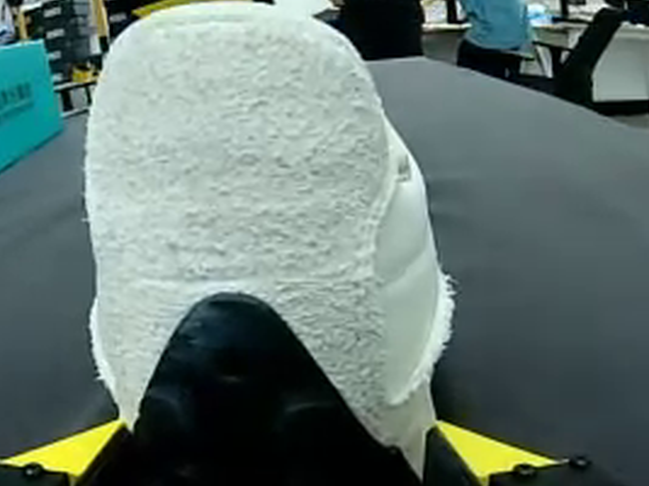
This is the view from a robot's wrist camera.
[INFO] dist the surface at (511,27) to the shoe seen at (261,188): 213 centimetres
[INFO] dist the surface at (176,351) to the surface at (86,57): 302 centimetres
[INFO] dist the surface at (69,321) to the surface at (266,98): 18 centimetres
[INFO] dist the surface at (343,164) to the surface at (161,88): 3 centimetres
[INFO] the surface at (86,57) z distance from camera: 257 centimetres
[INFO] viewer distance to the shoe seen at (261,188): 8 centimetres
